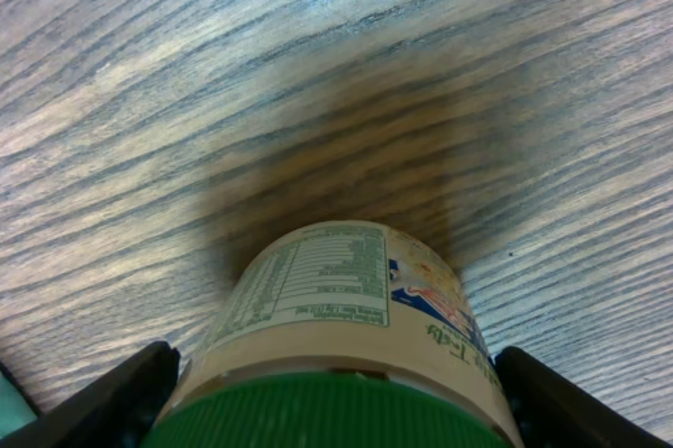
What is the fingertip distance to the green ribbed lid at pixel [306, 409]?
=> around 0.039 m
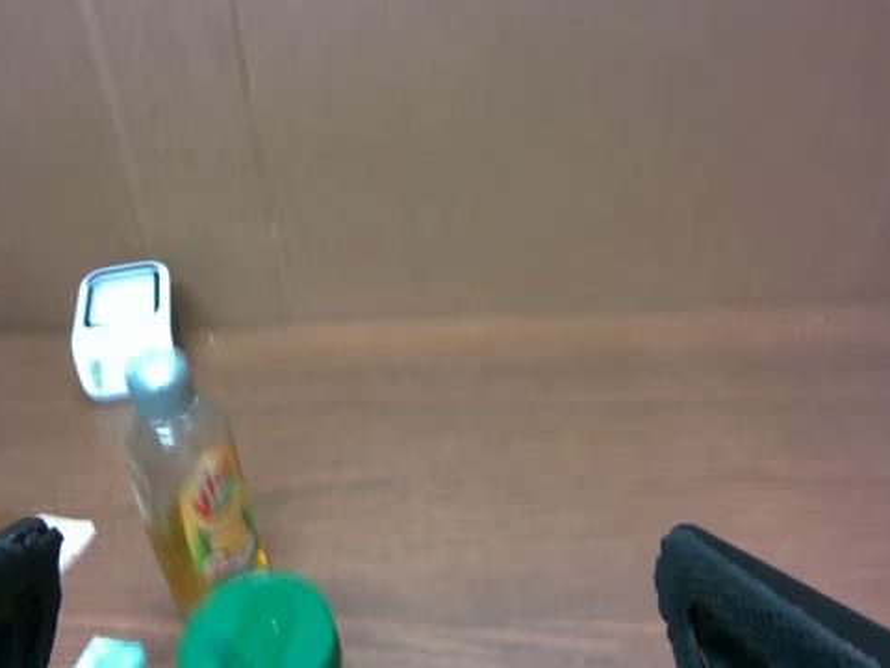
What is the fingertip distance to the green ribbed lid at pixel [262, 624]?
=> around 0.187 m
